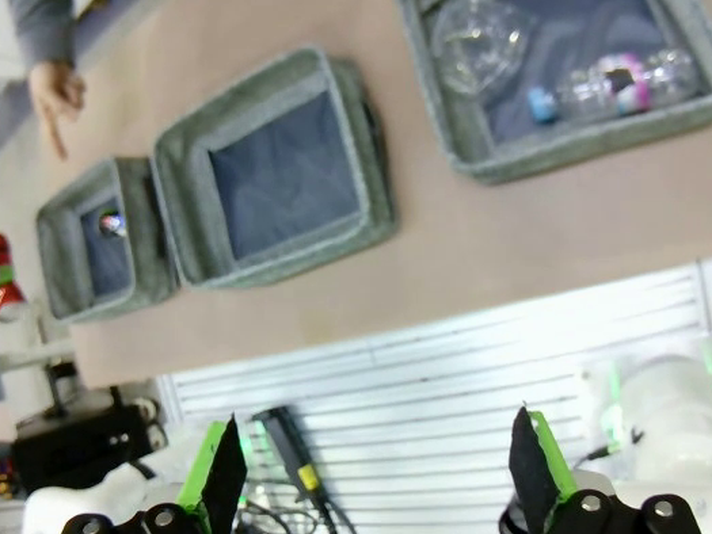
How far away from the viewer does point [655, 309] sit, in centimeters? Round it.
about 55 centimeters
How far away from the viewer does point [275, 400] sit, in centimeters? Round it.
about 85 centimeters
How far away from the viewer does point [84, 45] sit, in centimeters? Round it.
about 242 centimeters
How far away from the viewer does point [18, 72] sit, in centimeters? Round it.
about 248 centimeters
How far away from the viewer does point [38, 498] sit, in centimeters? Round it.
about 62 centimeters
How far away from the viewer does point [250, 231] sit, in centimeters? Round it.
about 65 centimeters
